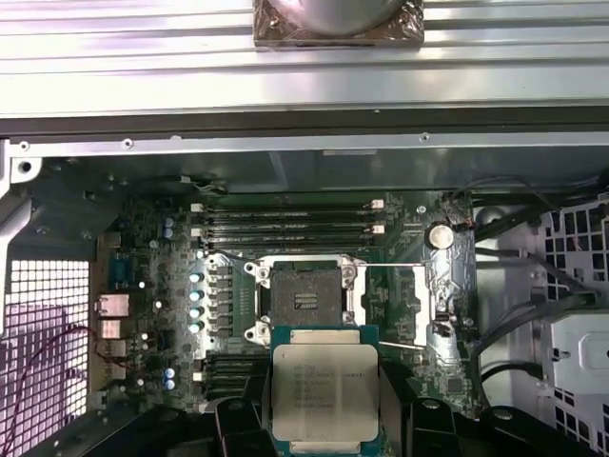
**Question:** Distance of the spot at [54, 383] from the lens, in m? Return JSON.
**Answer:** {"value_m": 0.245}

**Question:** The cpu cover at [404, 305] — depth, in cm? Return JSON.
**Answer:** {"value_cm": 31.4}

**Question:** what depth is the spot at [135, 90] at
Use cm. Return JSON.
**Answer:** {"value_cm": 35.4}

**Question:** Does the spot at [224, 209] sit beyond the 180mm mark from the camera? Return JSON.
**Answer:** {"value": true}

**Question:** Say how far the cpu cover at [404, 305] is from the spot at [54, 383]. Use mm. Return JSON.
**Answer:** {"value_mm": 260}

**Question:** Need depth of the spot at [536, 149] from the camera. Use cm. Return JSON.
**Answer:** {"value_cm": 18.0}

